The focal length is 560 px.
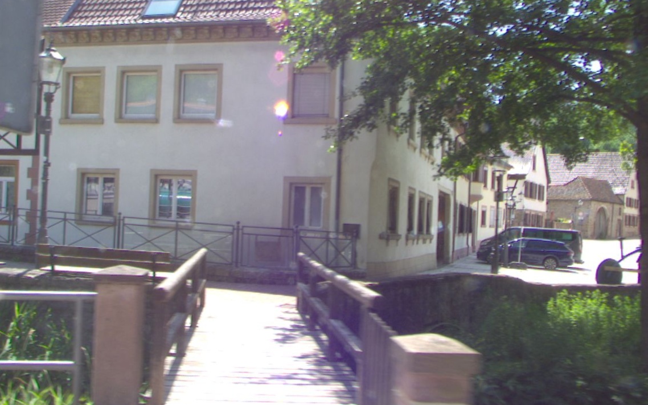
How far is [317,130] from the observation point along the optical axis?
586 inches

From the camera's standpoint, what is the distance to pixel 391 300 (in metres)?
11.1

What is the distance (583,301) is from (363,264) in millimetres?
6222

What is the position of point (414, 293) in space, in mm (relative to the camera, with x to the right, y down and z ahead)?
(1901, 1851, 12074)

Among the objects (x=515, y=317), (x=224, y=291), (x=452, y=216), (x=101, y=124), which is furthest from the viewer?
(x=452, y=216)

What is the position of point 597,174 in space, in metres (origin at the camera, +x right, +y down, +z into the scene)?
(37.55, -3.79, 81.29)

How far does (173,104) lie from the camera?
50.8 feet

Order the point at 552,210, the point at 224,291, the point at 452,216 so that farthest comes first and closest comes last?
the point at 552,210 > the point at 452,216 > the point at 224,291

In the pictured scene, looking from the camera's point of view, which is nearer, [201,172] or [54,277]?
[54,277]

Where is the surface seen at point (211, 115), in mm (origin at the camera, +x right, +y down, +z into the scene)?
(-3167, -2332, 15503)

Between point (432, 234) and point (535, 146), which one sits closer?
point (535, 146)

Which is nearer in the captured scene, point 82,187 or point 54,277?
point 54,277

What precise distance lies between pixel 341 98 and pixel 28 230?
10054 millimetres

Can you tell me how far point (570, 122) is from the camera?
1560cm

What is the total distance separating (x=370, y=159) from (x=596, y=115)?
6000mm

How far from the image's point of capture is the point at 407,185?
1792 centimetres

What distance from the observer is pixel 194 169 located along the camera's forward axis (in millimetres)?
15318

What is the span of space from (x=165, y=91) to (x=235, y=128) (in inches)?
90.4

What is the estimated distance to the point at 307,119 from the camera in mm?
14902

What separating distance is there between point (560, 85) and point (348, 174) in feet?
17.9

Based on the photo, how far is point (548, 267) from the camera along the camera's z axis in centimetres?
2856

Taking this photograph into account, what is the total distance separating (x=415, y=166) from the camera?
1940cm

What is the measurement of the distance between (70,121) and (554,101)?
12914mm
